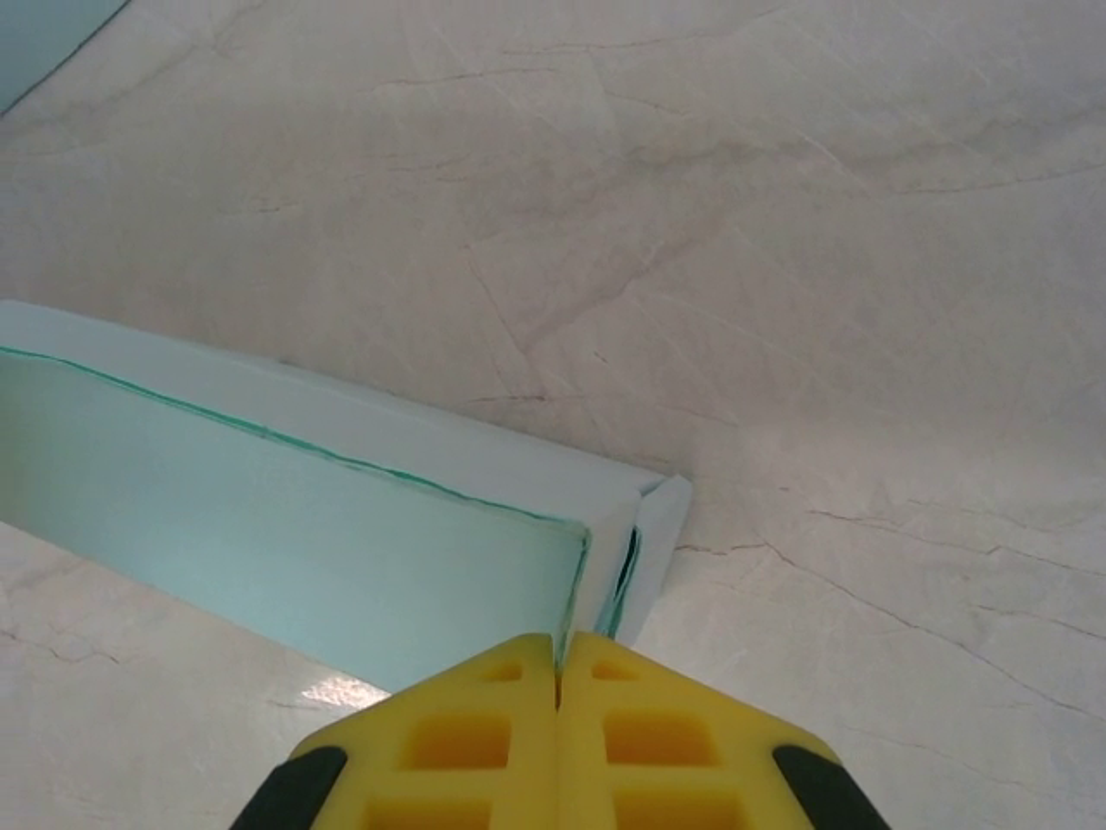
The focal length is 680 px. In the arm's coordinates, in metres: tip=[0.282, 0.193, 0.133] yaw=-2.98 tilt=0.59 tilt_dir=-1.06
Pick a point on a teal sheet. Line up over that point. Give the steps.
Teal sheet: at (44, 33)
Spot straight below the gripper: (642, 564)
Error right in the image ≈ -0.228 m
Error up in the image ≈ 0.201 m
Image right, in the arm's axes = (cos(yaw), sin(yaw)) = (cos(-2.98), sin(-2.98)) = (-0.987, -0.161)
Image up, in the arm's axes = (-sin(yaw), cos(yaw)) = (0.161, -0.987)
Move = error right × image right + error up × image up = -0.228 × (-0.987, -0.161) + 0.201 × (0.161, -0.987) = (0.257, -0.162) m
Goal = tip + move = (0.282, 0.193) + (0.257, -0.162) = (0.539, 0.031) m
Distance to move = √(0.257² + (-0.162)²) = 0.304 m
Lined up already (within 0.02 m)? 0.304 ≥ 0.02, so no
